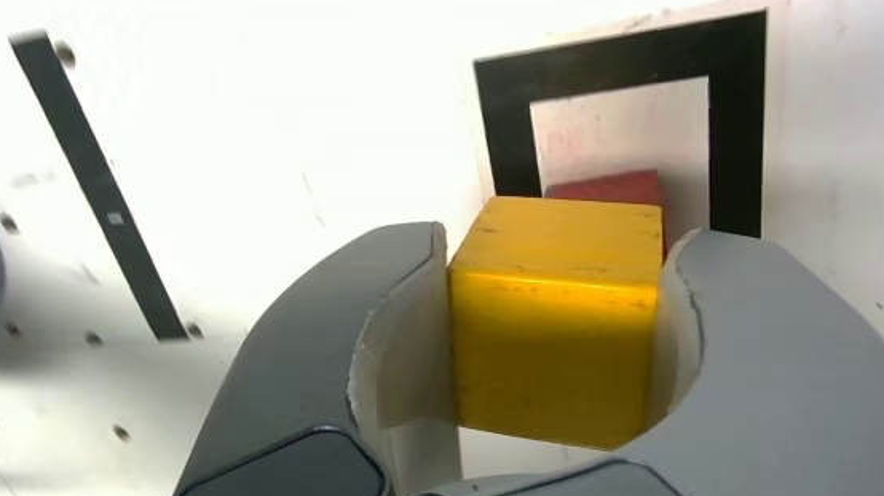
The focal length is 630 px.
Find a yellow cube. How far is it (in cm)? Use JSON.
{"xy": [554, 278], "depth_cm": 11.2}
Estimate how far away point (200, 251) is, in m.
0.289
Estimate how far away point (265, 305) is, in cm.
29.7
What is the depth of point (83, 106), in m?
0.265
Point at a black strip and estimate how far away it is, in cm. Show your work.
Position in the image: (32, 48)
Opposite edges: (26, 35), (175, 338)
Size in the image = sqrt((175 - 26)^2 + (338 - 35)^2) = 338 px
Actual size: about 14.9 cm
Distance from the camera = focal length * actual size / size in the image = 630 * 14.9 / 338 = 27.8 cm
